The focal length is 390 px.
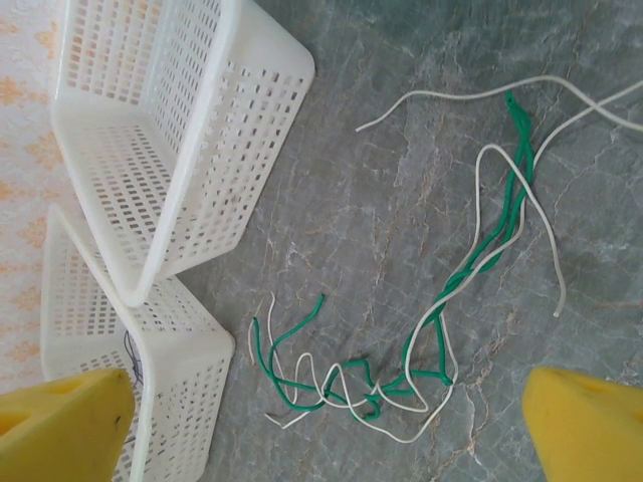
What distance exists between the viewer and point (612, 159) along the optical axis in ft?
0.579

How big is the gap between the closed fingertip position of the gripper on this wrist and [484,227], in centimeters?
15.8

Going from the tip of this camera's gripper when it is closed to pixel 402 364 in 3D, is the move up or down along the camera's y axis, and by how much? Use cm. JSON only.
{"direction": "down", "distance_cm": 4.8}

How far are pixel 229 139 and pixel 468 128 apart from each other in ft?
0.494

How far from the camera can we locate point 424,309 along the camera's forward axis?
246 mm

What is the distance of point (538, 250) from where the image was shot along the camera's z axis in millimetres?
199

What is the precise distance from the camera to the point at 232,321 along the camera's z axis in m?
0.399

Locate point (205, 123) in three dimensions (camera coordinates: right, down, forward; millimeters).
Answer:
(-69, -66, 226)

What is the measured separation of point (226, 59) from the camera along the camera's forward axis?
212mm

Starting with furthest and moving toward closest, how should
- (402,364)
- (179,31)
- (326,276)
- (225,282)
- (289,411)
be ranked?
(179,31)
(225,282)
(289,411)
(326,276)
(402,364)

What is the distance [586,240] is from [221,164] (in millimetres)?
222

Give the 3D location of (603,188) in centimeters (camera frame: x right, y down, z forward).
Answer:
(12.8, -2.3, 17.9)

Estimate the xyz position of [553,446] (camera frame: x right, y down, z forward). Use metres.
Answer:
(0.048, 0.044, 0.082)

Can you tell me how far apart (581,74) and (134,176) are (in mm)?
412

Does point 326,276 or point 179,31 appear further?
point 179,31

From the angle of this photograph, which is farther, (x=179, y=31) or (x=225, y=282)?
(x=179, y=31)

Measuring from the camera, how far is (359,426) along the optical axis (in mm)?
287

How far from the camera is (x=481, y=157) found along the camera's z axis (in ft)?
0.714

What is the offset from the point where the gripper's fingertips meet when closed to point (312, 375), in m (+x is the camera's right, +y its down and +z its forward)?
(-0.011, 0.076, 0.225)

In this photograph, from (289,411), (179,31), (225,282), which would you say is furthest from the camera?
(179,31)

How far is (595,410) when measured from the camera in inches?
2.74

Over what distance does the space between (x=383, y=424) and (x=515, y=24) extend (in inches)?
10.13

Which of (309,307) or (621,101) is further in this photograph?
(309,307)

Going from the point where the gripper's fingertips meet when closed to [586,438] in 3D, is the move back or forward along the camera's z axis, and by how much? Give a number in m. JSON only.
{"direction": "back", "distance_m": 0.022}

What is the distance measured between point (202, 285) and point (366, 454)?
0.251 metres

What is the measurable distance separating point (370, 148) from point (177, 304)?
254mm

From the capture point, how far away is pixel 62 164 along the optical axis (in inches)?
21.25
